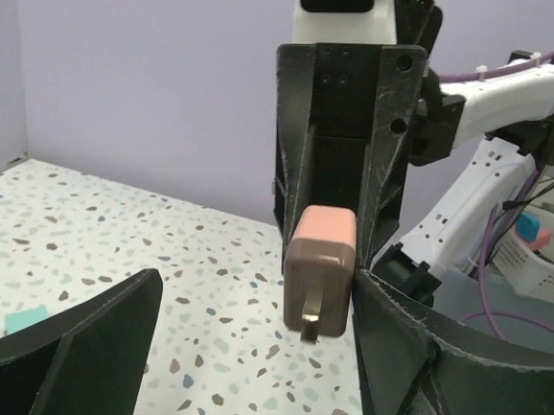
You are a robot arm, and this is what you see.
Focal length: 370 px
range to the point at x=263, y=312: 57.2 centimetres
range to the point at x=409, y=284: 49.1 centimetres
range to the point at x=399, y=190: 21.4 centimetres
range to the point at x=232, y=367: 47.1 centimetres
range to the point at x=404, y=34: 25.6 centimetres
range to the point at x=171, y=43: 71.4 centimetres
